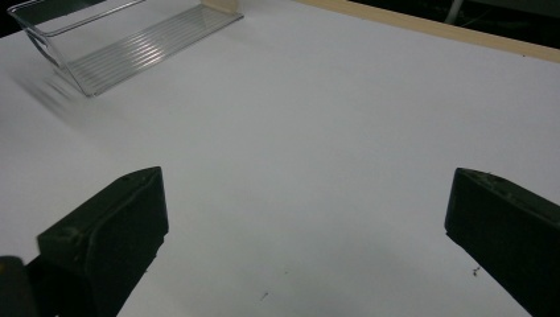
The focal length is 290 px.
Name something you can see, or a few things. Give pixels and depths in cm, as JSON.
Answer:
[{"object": "tray", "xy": [124, 49], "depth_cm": 37.9}]

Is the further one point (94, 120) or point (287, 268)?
point (94, 120)

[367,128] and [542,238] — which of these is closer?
[542,238]

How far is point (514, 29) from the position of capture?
1570 mm

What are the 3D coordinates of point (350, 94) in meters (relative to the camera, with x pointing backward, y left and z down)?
(-0.298, -0.074, -0.066)

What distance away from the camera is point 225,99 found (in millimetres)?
301

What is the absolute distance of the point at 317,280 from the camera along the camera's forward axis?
0.583 ft

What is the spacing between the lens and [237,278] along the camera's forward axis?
18.1 centimetres

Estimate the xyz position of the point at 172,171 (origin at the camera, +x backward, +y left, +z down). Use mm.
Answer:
(-241, 90, 11)

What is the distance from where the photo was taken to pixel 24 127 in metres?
0.286

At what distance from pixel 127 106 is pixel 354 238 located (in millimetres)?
260

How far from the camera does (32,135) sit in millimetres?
277

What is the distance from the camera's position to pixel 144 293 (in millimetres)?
177

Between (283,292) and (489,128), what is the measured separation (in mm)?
231

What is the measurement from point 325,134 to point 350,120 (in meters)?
0.030

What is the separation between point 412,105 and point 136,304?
282mm

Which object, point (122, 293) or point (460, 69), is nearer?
point (122, 293)

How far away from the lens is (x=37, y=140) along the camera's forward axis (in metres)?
0.272
